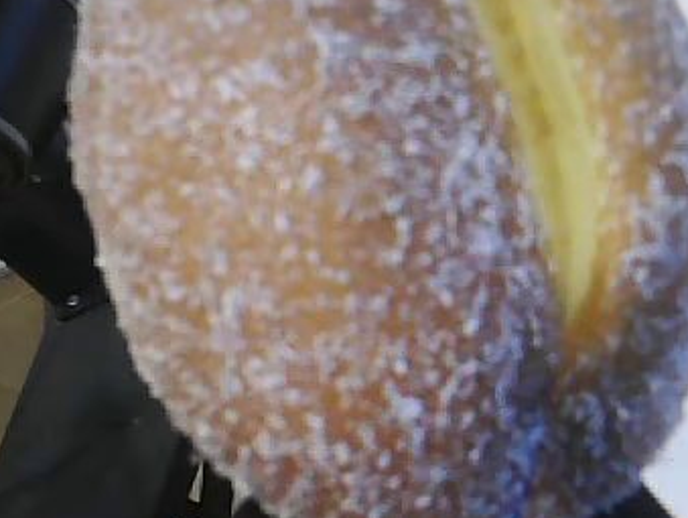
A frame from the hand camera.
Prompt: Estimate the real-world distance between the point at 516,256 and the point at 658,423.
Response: 22 mm.

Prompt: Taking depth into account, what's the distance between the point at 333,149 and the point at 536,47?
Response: 20 mm.

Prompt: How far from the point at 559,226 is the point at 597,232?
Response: 3 mm.

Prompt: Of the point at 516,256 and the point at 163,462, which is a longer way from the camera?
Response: The point at 163,462.

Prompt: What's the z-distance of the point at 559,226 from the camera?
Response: 83 mm.

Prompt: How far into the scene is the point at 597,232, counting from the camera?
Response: 82 mm.

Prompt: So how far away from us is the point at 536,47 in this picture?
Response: 83 mm.

